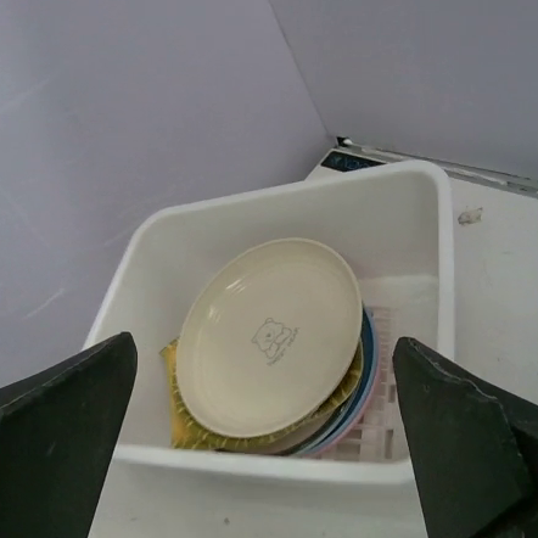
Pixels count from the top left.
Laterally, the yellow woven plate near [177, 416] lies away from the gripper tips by 110 mm to the left.
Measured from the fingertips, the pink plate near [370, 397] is 301 mm away.
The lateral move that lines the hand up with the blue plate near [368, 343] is 84 mm to the right.
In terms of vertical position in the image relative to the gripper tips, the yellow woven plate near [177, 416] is further down.
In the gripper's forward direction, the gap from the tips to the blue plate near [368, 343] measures 165 mm.
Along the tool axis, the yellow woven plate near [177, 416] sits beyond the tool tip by 141 mm.
